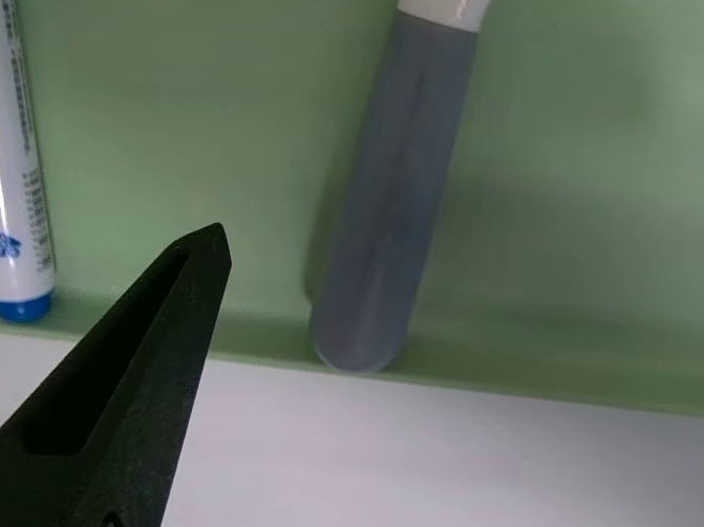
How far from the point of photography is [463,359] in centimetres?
18.0

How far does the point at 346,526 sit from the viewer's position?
22.0 cm

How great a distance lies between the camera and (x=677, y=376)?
0.573 ft

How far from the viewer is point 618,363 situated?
176mm

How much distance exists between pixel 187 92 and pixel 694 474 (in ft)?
0.57

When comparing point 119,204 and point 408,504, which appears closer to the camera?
point 119,204

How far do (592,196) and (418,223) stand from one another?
4.3 centimetres

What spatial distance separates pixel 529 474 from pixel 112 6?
0.17 metres

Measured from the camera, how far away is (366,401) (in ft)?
0.64

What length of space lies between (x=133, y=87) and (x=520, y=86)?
0.287 ft

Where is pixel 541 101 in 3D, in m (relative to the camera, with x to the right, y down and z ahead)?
(0.042, -0.036, 0.148)

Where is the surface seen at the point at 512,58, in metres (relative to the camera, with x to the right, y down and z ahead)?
(0.035, -0.044, 0.145)

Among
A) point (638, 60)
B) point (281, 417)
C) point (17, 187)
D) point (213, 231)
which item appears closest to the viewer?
point (213, 231)

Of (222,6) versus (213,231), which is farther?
(222,6)

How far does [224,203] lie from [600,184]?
3.57 inches

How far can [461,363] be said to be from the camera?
17.9cm

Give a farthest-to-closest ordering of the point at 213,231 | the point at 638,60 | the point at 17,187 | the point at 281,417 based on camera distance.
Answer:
the point at 281,417
the point at 17,187
the point at 638,60
the point at 213,231

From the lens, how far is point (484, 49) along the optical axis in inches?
5.72

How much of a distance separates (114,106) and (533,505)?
162mm

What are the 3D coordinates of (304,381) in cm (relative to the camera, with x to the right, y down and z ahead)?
(-1.3, 3.4, 19.5)

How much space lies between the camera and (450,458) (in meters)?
0.20

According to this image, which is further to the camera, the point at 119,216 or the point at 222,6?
the point at 119,216

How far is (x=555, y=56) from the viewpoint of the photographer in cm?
14.3
